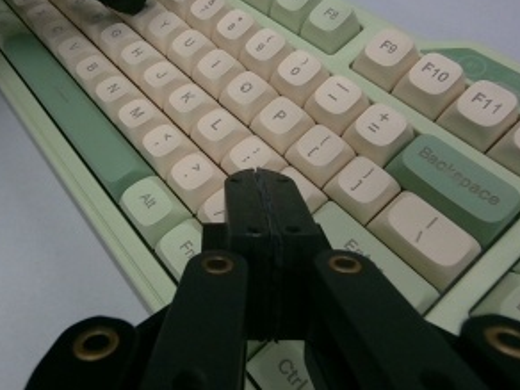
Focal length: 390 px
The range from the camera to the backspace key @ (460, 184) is 11 centimeters.
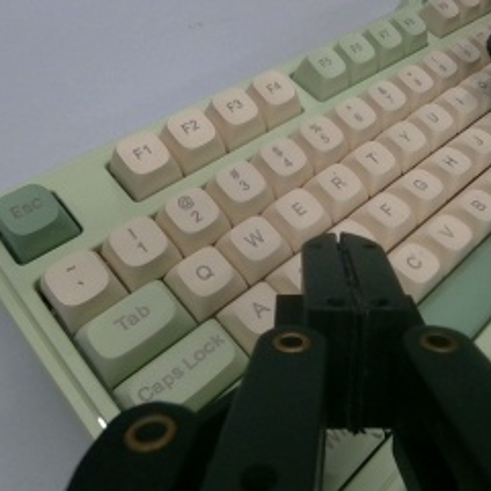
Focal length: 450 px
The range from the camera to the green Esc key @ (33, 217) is 13 centimeters.
